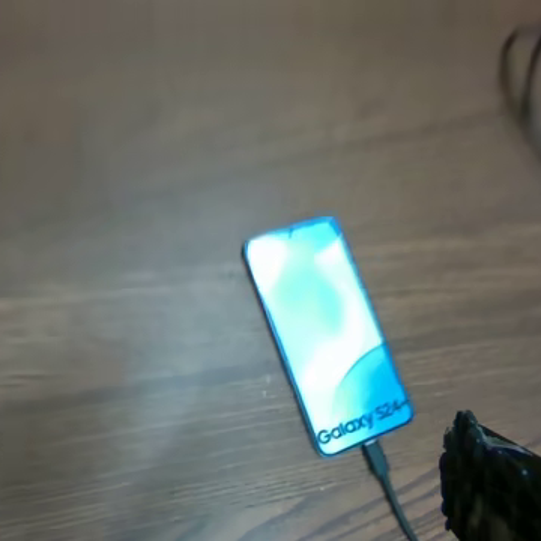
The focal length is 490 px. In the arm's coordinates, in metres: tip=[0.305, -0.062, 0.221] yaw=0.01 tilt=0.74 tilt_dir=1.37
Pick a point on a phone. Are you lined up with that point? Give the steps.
Phone: pixel (323, 322)
Where the gripper would land if lowered vertically: (148, 415)
Offset right in the picture ≈ 0.120 m
Offset up in the picture ≈ 0.064 m
Picture right, in the arm's axes = (cos(yaw), sin(yaw)) = (cos(0.01), sin(0.01)) = (1.000, 0.010)
Picture up, in the arm's axes = (-sin(yaw), cos(yaw)) = (-0.010, 1.000)
Move = offset right × picture right + offset up × picture up = 0.120 × (1.000, 0.010) + 0.064 × (-0.010, 1.000) = (0.119, 0.065) m
Target = tip + move = (0.305, -0.062) + (0.119, 0.065) = (0.424, 0.003) m
Distance to move = √(0.119² + 0.065²) = 0.136 m
Lined up (within 0.02 m)? 0.136 ≥ 0.02, so no
